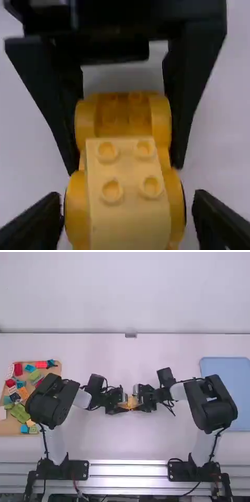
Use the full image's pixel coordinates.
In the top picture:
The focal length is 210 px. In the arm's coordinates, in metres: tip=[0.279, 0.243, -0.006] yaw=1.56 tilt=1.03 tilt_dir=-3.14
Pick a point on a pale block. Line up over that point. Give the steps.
Pale block: at (128, 182)
Spot straight below the gripper: (128, 202)
Offset right in the image ≈ 0.001 m
Offset up in the image ≈ 0.005 m
Image right, in the arm's axes = (cos(yaw), sin(yaw)) = (cos(1.56), sin(1.56)) = (0.011, 1.000)
Image up, in the arm's axes = (-sin(yaw), cos(yaw)) = (-1.000, 0.011)
Move = offset right * image right + offset up * image up = 0.001 * (0.011, 1.000) + 0.005 * (-1.000, 0.011) = (-0.005, 0.001) m
Goal = tip + move = (0.279, 0.243) + (-0.005, 0.001) = (0.274, 0.244) m
Distance to move = sqrt((-0.005)^2 + 0.001^2) = 0.005 m
Lined up already (within 0.02 m)? 0.005 < 0.02, so yes
